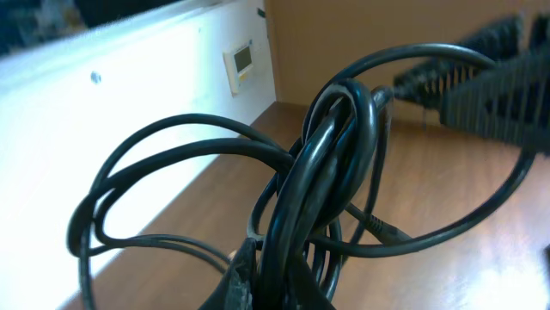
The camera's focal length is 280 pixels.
Comparing how far the spot at pixel <210, 212> and the spot at pixel <425, 80> are from the camera, the farther is the spot at pixel <210, 212>.
The spot at pixel <467, 175> has a depth from the camera of 64.6 centimeters.
The estimated depth of the spot at pixel <363, 30> from the camera is 77.4 centimeters.
The photo places the spot at pixel <263, 122> at a depth of 94.3 centimeters.
A string stretched from the spot at pixel <467, 175> to the spot at pixel <263, 122> would measure 59.3 centimeters.
From where the picture was taken, the spot at pixel <210, 34> is about 69.0 centimeters away.
The spot at pixel <184, 96> is at a depth of 65.9 centimeters.
The segment joining the spot at pixel <363, 30> and the spot at pixel <184, 96> has a length of 51.9 centimeters.
